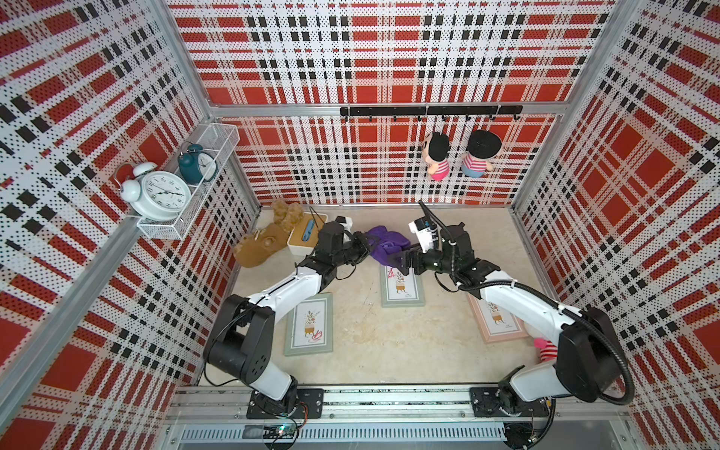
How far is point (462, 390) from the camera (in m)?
0.783
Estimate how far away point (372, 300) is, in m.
0.955
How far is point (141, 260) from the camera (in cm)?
66.7
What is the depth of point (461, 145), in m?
1.062
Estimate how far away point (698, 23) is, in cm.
56.8
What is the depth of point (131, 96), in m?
0.645
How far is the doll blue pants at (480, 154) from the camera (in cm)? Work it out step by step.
True span ≈ 16.3 cm
Opposite edges: (473, 177), (487, 131)
Apparent span = √((487 − 473)² + (177 − 131)²) = 48 px
Focal length ≈ 270 px
Distance = focal length × true span / apparent span = 270 × 16.3 / 48 = 91.7 cm
